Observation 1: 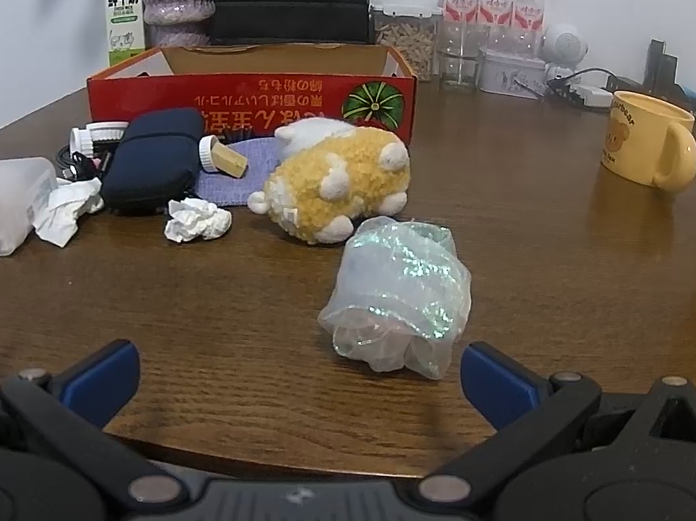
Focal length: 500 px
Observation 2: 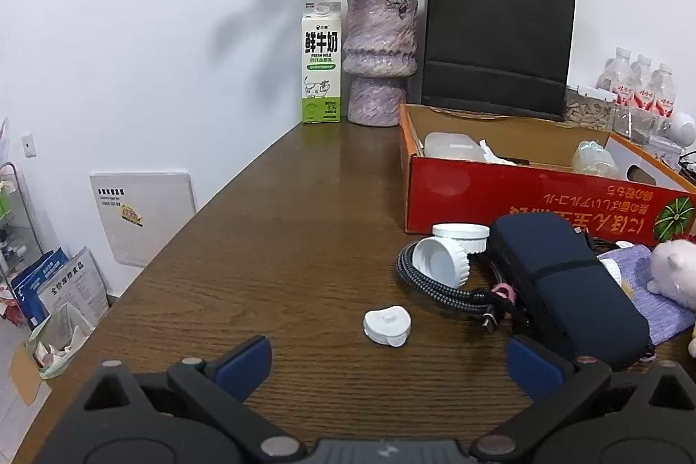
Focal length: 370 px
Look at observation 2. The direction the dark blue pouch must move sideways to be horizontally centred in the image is left.
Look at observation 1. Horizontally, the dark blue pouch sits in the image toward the left.
